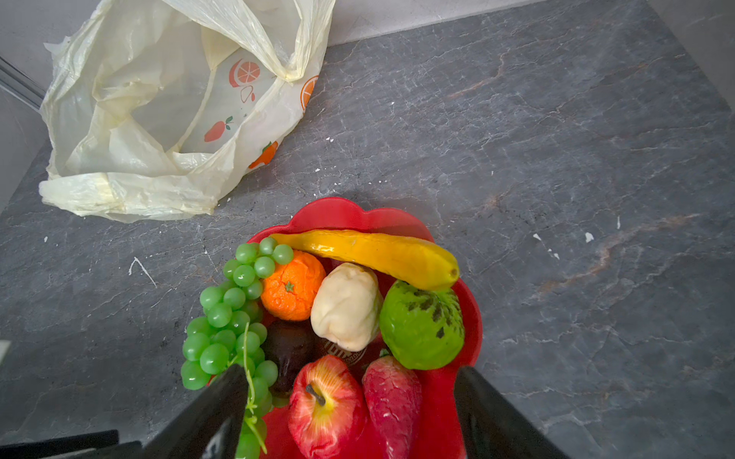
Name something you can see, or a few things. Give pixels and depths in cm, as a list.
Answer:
- banana (378, 254): 22.5 cm

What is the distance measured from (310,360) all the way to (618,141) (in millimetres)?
413

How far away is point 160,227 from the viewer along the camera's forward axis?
390mm

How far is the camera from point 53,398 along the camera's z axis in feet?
1.03

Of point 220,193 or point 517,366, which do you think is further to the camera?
point 220,193

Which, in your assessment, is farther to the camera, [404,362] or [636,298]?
[636,298]

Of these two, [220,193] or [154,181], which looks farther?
[220,193]

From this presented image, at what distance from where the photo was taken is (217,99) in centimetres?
48.7

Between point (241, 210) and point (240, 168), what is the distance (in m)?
0.06

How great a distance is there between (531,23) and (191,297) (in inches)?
24.57

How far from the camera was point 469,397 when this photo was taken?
0.08 metres

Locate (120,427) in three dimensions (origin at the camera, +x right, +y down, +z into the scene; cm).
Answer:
(-25.6, 20.6, 28.5)

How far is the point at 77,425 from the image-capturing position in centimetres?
29.6

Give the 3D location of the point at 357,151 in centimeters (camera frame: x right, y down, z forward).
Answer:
(0.8, -10.6, 37.2)

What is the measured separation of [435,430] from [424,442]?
0.01 m

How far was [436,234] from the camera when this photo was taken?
300 millimetres

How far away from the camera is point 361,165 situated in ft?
1.18

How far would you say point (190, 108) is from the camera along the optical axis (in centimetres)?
49.4
